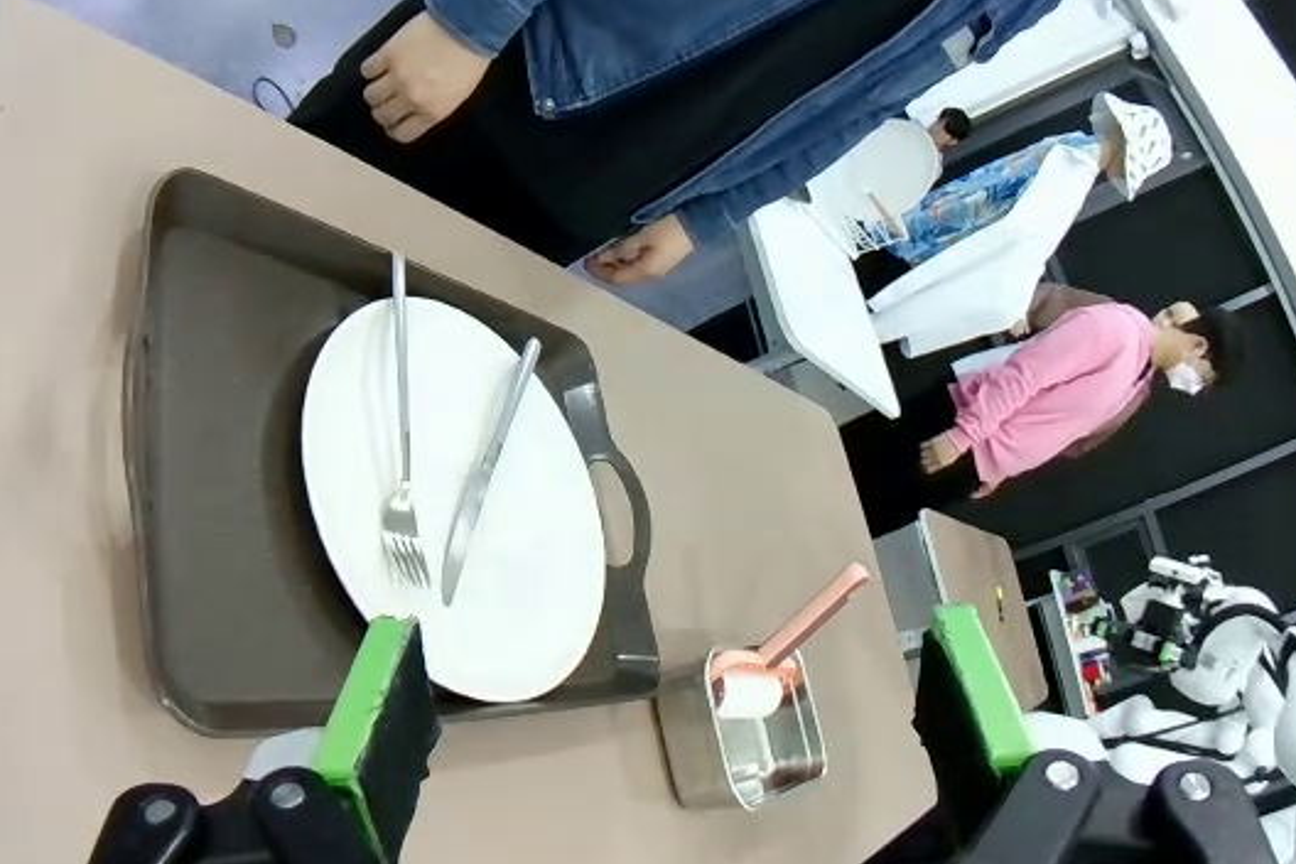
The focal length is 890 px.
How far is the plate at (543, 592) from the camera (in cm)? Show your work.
Physical span ≈ 25.1 cm
Opposite edges: (374, 303), (529, 698)
Span in the image = sqrt((529 - 374)^2 + (698 - 303)^2) = 424 px
Distance from the camera = focal length * physical span / span in the image = 890 * 25.1 / 424 = 52.7 cm
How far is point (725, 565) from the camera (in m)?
0.83
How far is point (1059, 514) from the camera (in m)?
4.22
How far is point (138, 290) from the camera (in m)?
0.38
